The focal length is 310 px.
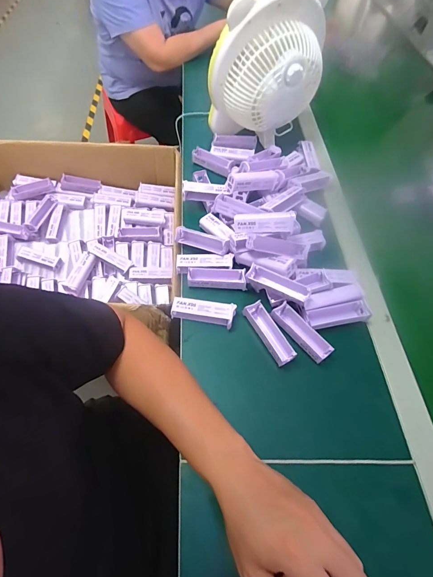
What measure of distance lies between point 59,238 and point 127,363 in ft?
1.600

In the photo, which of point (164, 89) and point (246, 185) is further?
point (164, 89)

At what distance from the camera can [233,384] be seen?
0.540 meters

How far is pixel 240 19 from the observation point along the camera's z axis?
0.529 meters

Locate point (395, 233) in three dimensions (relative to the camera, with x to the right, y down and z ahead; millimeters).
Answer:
(759, -248, 1436)

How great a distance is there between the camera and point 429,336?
4.334 feet

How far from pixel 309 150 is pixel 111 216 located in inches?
19.12

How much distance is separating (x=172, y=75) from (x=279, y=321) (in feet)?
3.442

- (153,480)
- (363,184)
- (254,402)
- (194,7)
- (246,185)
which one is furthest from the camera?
(363,184)

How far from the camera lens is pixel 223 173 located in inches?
26.34

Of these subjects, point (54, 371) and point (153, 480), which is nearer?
point (54, 371)

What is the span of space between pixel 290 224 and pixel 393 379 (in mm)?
280

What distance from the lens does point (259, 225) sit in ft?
1.772

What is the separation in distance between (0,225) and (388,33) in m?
1.489

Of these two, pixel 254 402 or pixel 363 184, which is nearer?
pixel 254 402

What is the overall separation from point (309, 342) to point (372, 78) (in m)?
1.320

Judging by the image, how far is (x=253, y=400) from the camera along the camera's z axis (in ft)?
1.709

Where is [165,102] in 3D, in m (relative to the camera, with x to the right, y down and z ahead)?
(-0.199, -0.718, 1.137)

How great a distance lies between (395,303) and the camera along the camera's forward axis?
4.692ft

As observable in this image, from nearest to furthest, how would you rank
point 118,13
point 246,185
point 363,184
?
point 246,185
point 118,13
point 363,184

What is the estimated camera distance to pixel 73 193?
76.5 cm

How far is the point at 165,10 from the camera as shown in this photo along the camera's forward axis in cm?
93.1

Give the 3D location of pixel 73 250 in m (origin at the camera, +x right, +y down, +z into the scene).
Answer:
(-0.335, -0.091, 0.690)
